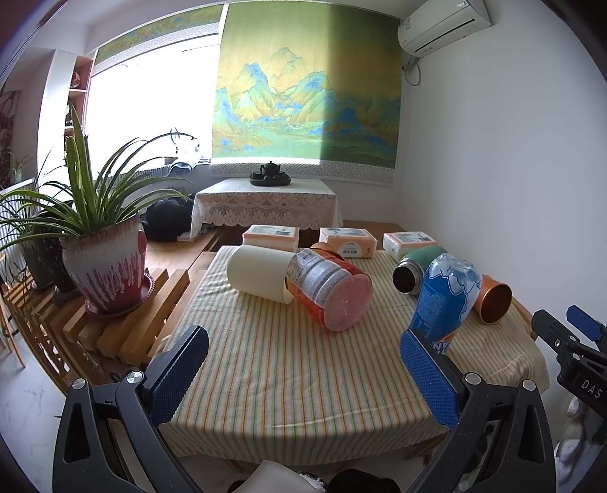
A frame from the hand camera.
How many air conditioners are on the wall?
There is one air conditioner on the wall.
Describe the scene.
A table with a striped cloth holds several containers lying on it, along with some small boxes at the back. A potted plant with long green leaves stands on slatted wood to the left. Behind are a small table with a lace-edged cloth and a window with a blind showing a mountain landscape.
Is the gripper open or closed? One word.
Open
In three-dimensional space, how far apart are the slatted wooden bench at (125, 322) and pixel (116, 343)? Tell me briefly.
1.8 inches
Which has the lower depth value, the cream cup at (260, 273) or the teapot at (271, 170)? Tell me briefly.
The closer one is the cream cup.
